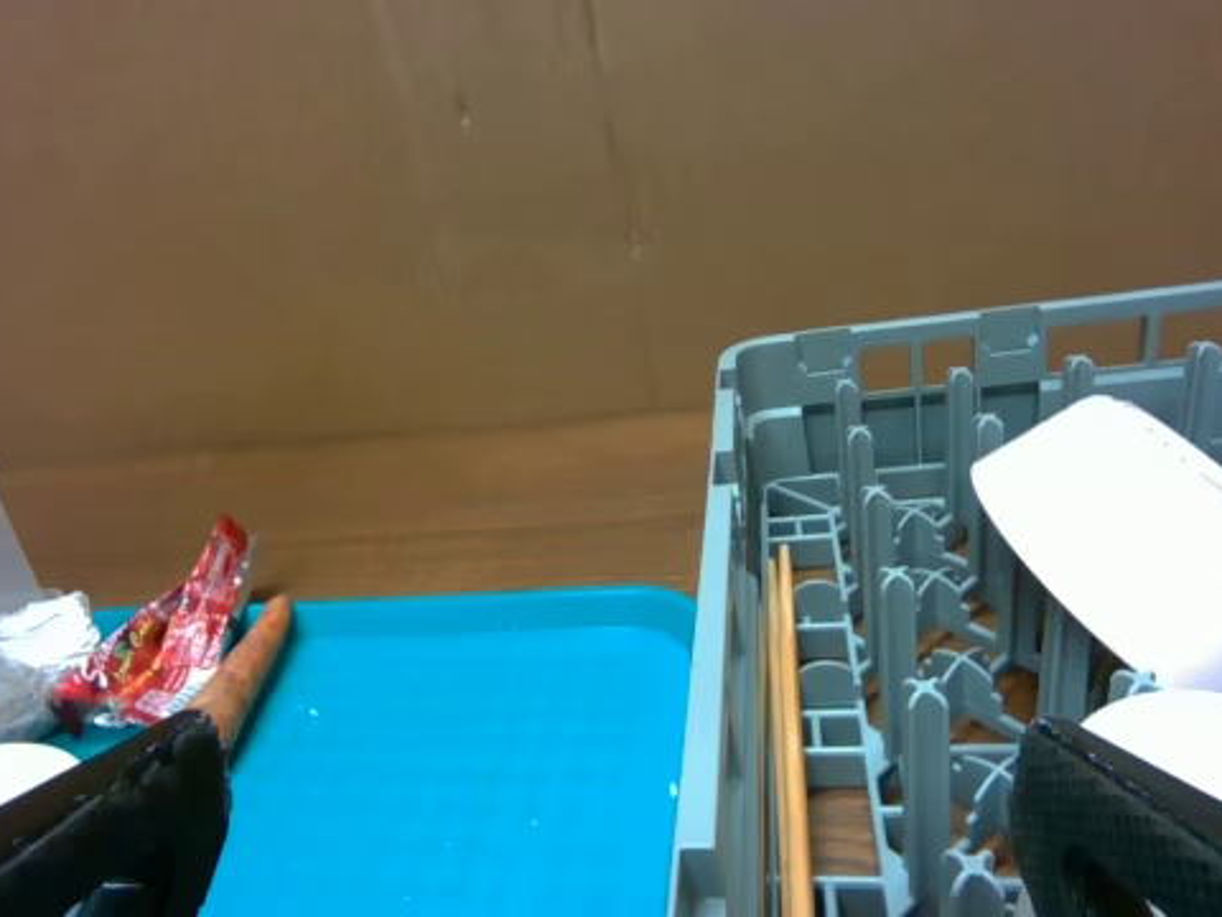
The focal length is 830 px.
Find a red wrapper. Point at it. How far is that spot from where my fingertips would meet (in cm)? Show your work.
Where the fingertips would meet: pixel (614, 758), depth ≈ 9.5 cm
Red wrapper: pixel (146, 673), depth ≈ 42.2 cm
Forward = object depth − fingertip depth = 42.2 − 9.5 = 32.7 cm
Right of the fingertips ≈ -24.2 cm
Down from the fingertips ≈ 7.8 cm
Total distance = √(forward² + right² + down²) = √(32.7² + (-24.2)² + 7.8²) = 41.4 cm
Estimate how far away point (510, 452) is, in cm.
62.5
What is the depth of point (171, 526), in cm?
62.0
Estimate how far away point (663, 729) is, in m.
0.341
